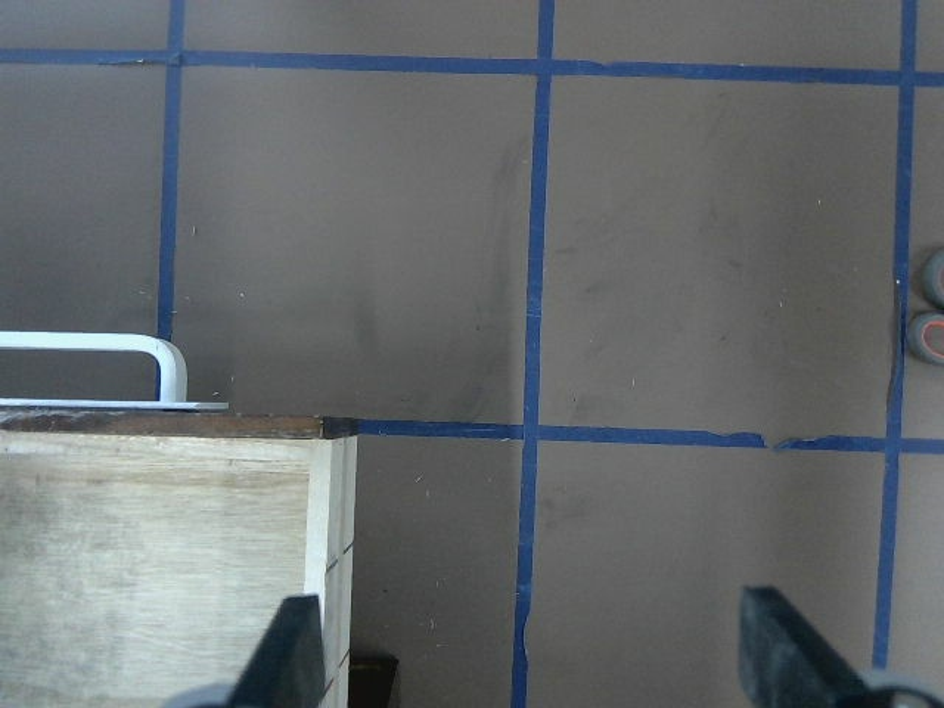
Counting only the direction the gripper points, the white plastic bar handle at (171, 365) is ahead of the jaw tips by 6 inches.
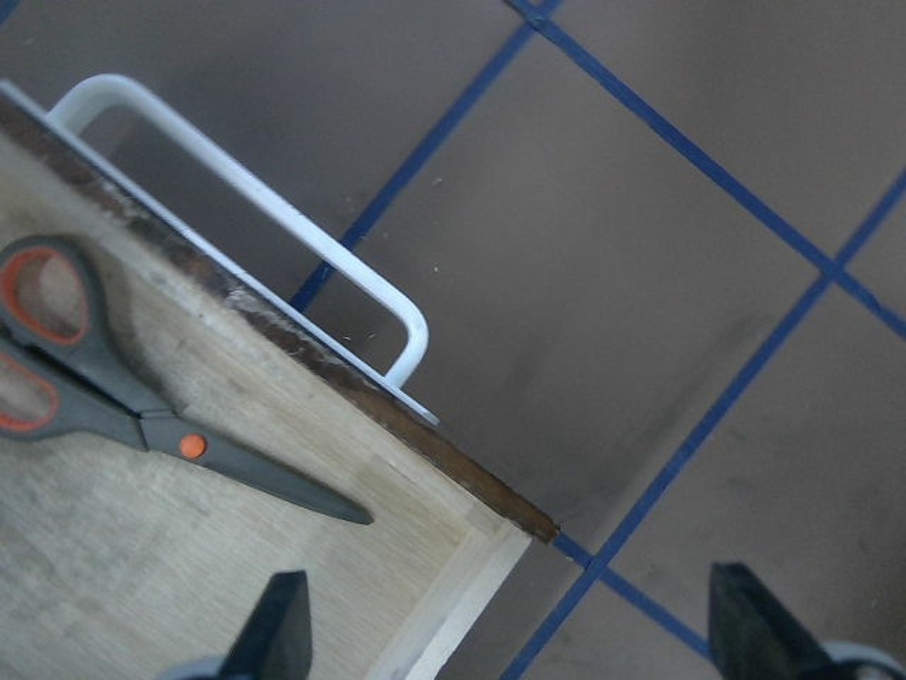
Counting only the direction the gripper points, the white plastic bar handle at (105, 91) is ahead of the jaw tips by 4 inches.
